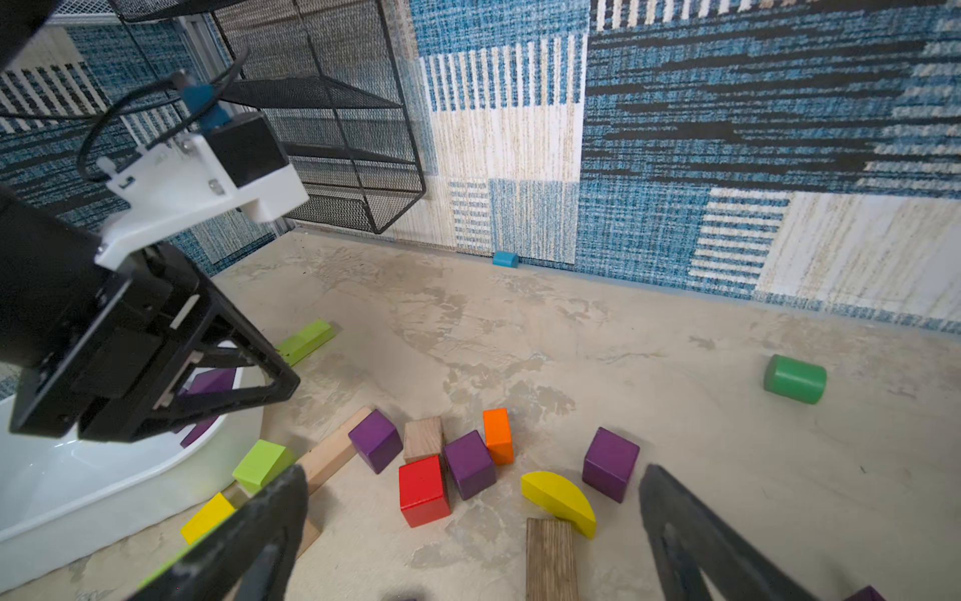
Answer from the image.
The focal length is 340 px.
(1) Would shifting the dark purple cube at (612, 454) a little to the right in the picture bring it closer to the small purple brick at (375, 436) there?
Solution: no
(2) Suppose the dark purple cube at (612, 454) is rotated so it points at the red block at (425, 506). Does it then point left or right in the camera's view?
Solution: left
